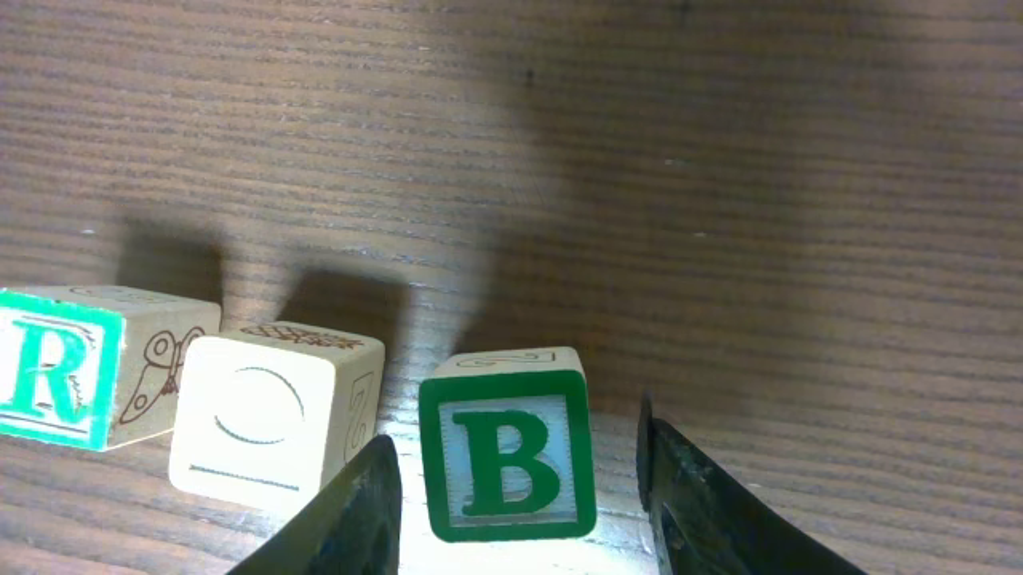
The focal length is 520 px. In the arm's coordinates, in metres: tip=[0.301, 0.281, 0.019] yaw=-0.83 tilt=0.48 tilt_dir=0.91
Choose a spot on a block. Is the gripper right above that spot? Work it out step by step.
Block: at (502, 398)
Spot straight below the gripper: (505, 475)
Offset right in the picture ≈ 0.000 m
Offset up in the picture ≈ 0.015 m
Picture right, in the arm's axes = (cos(yaw), sin(yaw)) = (cos(-0.83), sin(-0.83)) = (0.675, -0.738)
Picture up, in the arm's axes = (-sin(yaw), cos(yaw)) = (0.738, 0.675)
Move = offset right × picture right + offset up × picture up = 0.000 × (0.675, -0.738) + 0.015 × (0.738, 0.675) = (0.011, 0.010) m
New position = tip + move = (0.301, 0.281) + (0.011, 0.010) = (0.312, 0.291) m
Length of the move = √(0.011² + 0.010²) = 0.015 m
Lined up (within 0.02 m)? 0.015 < 0.02, so yes
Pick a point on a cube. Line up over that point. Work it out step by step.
Cube: at (275, 425)
Spot straight below the gripper: (505, 475)
Offset right in the picture ≈ -0.042 m
Offset up in the picture ≈ 0.009 m
Picture right, in the arm's axes = (cos(yaw), sin(yaw)) = (cos(-0.83), sin(-0.83)) = (0.675, -0.738)
Picture up, in the arm's axes = (-sin(yaw), cos(yaw)) = (0.738, 0.675)
Move = offset right × picture right + offset up × picture up = -0.042 × (0.675, -0.738) + 0.009 × (0.738, 0.675) = (-0.022, 0.037) m
New position = tip + move = (0.301, 0.281) + (-0.022, 0.037) = (0.279, 0.318) m
Length of the move = √((-0.022)² + 0.037²) = 0.043 m
Lined up before moving (within 0.02 m)? 0.043 ≥ 0.02, so no
